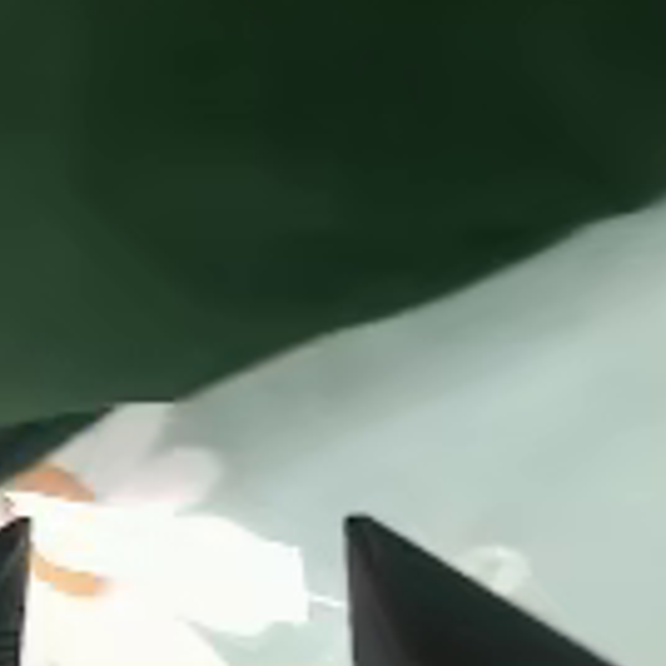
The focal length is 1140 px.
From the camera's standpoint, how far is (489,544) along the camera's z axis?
0.239 metres

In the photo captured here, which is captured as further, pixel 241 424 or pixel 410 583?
pixel 241 424

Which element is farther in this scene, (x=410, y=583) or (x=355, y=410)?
(x=355, y=410)

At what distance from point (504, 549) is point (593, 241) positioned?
0.067 meters

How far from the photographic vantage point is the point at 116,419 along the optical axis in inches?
10.99

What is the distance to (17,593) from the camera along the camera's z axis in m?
0.177

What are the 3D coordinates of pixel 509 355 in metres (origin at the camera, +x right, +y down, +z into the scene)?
(0.033, 0.004, 0.223)

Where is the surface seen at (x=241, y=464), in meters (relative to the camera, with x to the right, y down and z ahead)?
(-0.021, 0.031, 0.264)

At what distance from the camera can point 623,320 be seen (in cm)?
21.1

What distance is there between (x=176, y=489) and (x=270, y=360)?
1.94 inches

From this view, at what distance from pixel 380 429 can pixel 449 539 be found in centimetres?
2.7

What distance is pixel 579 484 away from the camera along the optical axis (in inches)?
8.86

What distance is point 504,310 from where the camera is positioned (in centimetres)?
22.1

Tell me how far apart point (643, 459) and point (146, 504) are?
0.404ft

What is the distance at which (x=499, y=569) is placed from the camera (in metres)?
0.239

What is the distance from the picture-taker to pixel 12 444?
29.2 centimetres

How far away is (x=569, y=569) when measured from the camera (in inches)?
9.13

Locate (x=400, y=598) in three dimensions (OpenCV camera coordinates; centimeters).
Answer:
(0.9, 3.8, 16.5)

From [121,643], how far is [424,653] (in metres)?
0.171

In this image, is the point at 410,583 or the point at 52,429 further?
the point at 52,429

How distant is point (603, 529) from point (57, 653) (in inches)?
6.72
